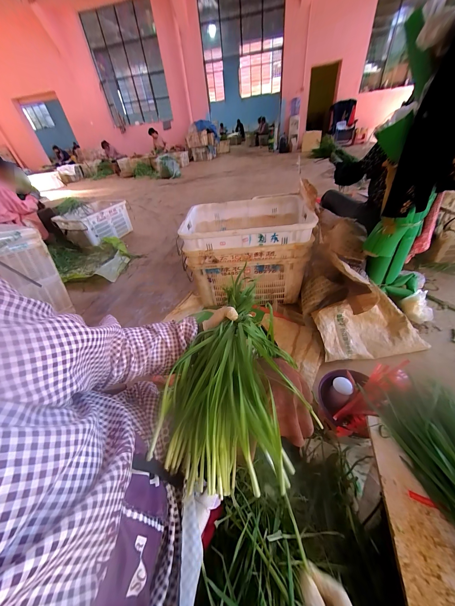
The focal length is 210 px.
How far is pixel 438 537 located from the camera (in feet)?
1.23

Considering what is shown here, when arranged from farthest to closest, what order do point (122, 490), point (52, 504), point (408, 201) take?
point (408, 201), point (122, 490), point (52, 504)

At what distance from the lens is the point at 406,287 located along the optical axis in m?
1.19

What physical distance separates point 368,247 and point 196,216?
3.409ft

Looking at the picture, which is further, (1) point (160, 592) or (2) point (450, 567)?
(2) point (450, 567)

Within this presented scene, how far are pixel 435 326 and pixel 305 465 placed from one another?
1039 mm

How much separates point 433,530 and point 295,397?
0.32 meters

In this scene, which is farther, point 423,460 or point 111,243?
point 111,243

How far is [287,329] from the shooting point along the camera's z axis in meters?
1.23

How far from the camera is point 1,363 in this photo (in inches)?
6.68

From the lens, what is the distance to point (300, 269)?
1170mm

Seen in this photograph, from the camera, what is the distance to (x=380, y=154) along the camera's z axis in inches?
49.42

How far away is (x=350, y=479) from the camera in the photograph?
64.3 centimetres

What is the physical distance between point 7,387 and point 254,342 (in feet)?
1.14

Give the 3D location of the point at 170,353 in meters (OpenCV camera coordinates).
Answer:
(-0.119, 0.106, 0.449)

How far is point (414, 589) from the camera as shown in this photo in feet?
1.11

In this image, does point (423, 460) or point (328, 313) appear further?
point (328, 313)

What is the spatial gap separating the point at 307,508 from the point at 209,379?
1.561 feet

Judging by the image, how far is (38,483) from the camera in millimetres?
151

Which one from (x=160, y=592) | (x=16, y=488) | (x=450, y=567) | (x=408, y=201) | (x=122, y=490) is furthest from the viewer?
(x=408, y=201)

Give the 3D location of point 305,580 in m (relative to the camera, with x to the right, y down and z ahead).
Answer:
(0.103, 0.369, 0.285)

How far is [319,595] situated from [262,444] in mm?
170

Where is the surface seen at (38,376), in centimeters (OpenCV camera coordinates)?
(-17.2, 6.7, 19.5)
